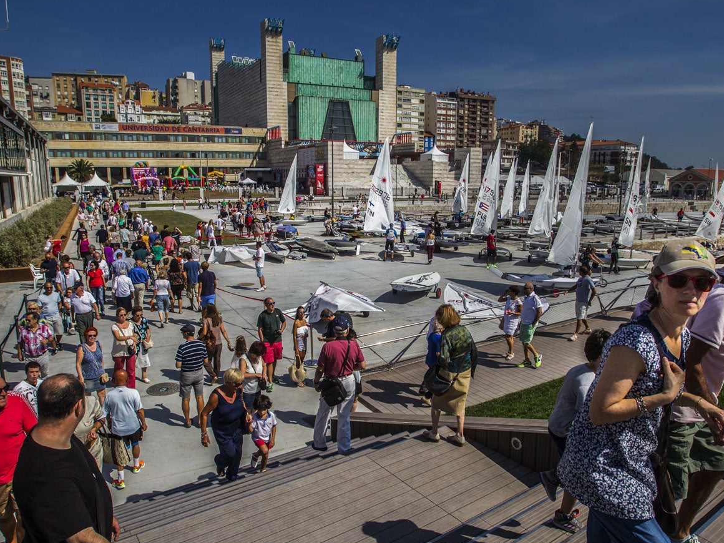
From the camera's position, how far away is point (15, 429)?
16.6ft

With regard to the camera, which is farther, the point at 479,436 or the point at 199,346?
the point at 199,346

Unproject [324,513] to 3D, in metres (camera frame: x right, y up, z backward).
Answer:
(-0.35, -2.27, -4.71)

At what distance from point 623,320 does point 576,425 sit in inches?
465

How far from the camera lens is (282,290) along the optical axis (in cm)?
1794

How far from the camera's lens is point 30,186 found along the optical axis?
163 ft

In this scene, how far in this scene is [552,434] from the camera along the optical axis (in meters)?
4.33

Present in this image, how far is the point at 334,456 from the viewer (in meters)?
6.12

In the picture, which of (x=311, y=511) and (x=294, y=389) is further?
(x=294, y=389)

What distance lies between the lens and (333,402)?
20.2ft

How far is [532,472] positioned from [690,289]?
12.7 ft

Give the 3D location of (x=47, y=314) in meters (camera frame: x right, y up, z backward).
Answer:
(-6.89, -0.94, -11.33)

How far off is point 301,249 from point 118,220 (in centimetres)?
1336

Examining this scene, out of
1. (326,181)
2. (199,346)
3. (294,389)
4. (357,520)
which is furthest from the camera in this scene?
(326,181)

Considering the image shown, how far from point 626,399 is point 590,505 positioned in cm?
61

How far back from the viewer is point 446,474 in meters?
5.37

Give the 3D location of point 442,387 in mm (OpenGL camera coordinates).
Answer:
(942, -1344, -5761)

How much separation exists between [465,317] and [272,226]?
24673mm

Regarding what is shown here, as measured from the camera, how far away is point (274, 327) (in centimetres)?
956

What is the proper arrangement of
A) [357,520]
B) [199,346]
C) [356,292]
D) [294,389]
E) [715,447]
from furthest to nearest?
[356,292] > [294,389] > [199,346] > [357,520] > [715,447]

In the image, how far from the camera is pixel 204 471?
7017mm

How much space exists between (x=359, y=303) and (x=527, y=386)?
5.14 m

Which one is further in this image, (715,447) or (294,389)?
(294,389)
